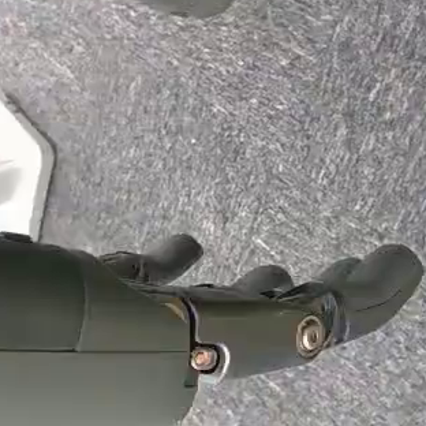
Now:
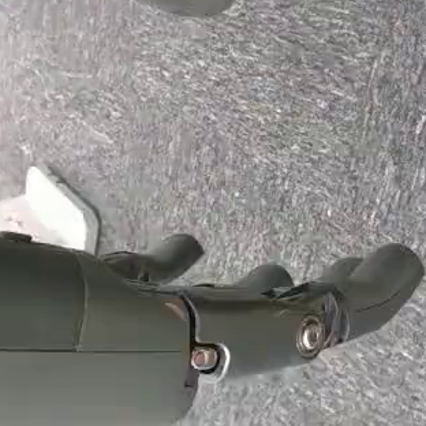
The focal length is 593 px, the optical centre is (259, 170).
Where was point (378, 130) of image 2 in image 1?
[335, 93]
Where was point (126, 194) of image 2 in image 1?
[83, 130]
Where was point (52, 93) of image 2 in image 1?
[14, 19]
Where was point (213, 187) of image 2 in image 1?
[171, 132]
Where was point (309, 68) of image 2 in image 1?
[274, 25]
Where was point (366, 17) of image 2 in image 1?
out of view
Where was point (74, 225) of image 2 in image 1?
[30, 157]
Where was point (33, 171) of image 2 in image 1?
out of view
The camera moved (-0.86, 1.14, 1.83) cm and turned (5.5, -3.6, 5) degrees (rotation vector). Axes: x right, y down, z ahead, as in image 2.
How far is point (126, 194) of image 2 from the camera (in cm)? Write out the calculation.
Same point in image 1: (83, 130)
Lens distortion: small
Without the rotation = (83, 130) rotated by (-5.5, 3.6, -5) degrees = (123, 201)
Disparity in y = 201 - 194 = 7 px, too small to triangulate
Estimated depth ≈ 103.2 cm
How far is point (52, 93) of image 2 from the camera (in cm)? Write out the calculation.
Same point in image 1: (14, 19)
Lens distortion: small
Without the rotation = (14, 19) rotated by (-5.5, 3.6, -5) degrees = (51, 100)
Disparity in y = 100 - 93 = 7 px, too small to triangulate
Estimated depth ≈ 119.2 cm
